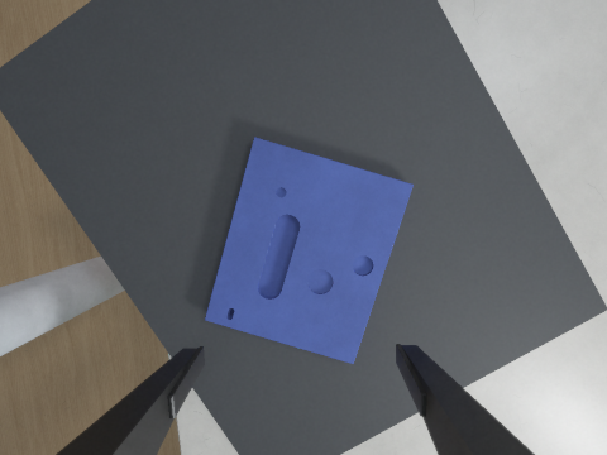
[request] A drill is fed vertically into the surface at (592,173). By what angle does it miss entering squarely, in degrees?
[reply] 0
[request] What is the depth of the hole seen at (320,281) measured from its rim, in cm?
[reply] 0.3
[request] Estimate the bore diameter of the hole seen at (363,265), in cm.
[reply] 2.0
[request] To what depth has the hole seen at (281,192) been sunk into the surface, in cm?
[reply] 0.4
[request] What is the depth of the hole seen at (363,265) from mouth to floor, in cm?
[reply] 0.5
